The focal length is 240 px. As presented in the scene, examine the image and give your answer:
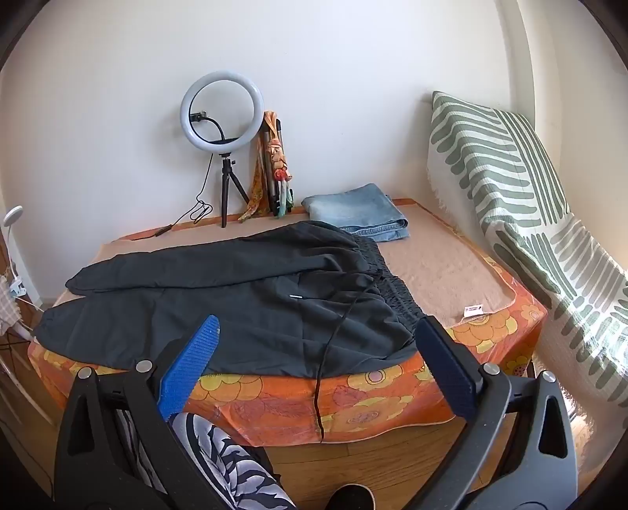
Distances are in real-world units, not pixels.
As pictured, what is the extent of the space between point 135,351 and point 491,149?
1001 mm

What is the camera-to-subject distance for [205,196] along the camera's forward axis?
747mm

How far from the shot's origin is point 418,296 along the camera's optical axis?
0.380 metres

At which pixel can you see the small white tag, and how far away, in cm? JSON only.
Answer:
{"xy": [472, 310], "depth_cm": 31.8}

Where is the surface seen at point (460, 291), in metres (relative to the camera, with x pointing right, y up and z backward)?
(0.263, -0.080, -0.377)

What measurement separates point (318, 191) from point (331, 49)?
1.614 feet

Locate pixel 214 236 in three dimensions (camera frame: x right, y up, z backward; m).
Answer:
(-0.284, 0.032, -0.639)

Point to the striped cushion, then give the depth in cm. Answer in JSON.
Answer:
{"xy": [510, 196], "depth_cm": 54.3}

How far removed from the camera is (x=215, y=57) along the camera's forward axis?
1.735 feet

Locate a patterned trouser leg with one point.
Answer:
(219,455)

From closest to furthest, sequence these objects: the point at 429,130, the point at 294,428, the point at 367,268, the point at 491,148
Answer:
the point at 294,428 → the point at 367,268 → the point at 491,148 → the point at 429,130

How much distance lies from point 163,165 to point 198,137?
0.640 feet

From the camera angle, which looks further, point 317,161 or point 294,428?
point 317,161

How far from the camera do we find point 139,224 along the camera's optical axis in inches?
29.38

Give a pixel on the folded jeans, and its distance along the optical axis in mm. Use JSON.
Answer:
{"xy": [357, 214], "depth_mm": 635}

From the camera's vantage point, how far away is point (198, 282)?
42.9 cm

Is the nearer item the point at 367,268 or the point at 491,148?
the point at 367,268

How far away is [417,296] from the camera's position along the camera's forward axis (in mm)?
380

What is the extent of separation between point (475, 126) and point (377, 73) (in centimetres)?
36.3

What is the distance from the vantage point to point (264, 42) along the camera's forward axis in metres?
0.532

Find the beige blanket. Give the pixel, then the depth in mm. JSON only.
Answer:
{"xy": [439, 270], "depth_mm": 440}

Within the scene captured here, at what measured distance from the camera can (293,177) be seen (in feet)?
2.503
